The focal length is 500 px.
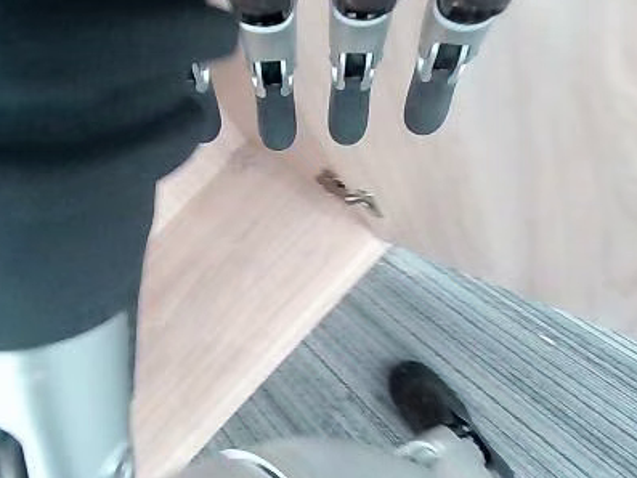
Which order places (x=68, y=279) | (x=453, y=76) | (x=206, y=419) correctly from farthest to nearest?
1. (x=206, y=419)
2. (x=453, y=76)
3. (x=68, y=279)

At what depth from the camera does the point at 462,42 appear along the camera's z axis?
0.149 meters

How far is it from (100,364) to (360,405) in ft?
2.066

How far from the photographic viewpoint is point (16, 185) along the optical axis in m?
0.048

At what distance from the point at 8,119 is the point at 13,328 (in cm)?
2.6

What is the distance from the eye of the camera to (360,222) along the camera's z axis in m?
0.658

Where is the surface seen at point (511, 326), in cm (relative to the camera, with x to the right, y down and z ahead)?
(23.1, 10.8, 65.4)

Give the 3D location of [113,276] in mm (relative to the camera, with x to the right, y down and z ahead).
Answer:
(-26, 5, 62)

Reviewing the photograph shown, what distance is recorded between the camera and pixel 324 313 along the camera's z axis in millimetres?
642

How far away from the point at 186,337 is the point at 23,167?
0.638 meters

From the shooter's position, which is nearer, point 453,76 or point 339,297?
point 453,76

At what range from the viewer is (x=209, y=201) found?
2.342ft

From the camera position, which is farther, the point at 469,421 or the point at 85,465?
the point at 469,421

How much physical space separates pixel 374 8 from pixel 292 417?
608 mm

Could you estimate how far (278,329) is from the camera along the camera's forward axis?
2.085 ft

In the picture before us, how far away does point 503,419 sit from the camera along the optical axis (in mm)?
625

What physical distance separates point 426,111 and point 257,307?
19.40 inches

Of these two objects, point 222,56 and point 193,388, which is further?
point 193,388

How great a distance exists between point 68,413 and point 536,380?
65.1 cm

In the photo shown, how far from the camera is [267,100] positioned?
0.568 feet

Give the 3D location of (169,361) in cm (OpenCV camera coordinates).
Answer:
(-19.8, 16.4, 64.7)

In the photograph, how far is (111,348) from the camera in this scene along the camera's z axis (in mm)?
67

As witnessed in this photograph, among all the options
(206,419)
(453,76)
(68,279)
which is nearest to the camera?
(68,279)
